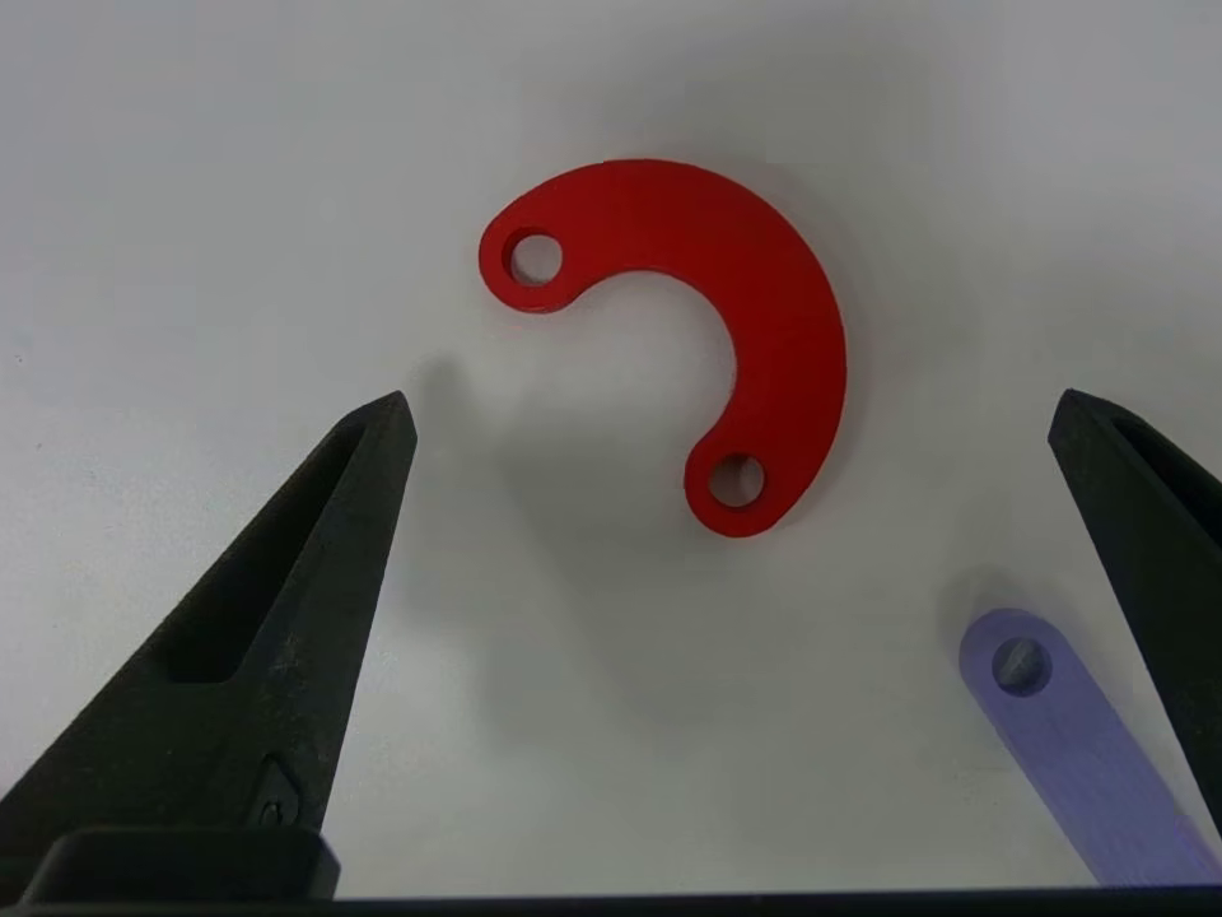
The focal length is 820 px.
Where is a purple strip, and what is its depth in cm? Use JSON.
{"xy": [1073, 752], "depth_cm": 13.8}
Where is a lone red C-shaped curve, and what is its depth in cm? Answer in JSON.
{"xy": [789, 324], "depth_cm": 13.8}
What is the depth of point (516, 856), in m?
0.143
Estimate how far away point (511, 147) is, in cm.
14.6
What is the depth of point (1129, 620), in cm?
10.2
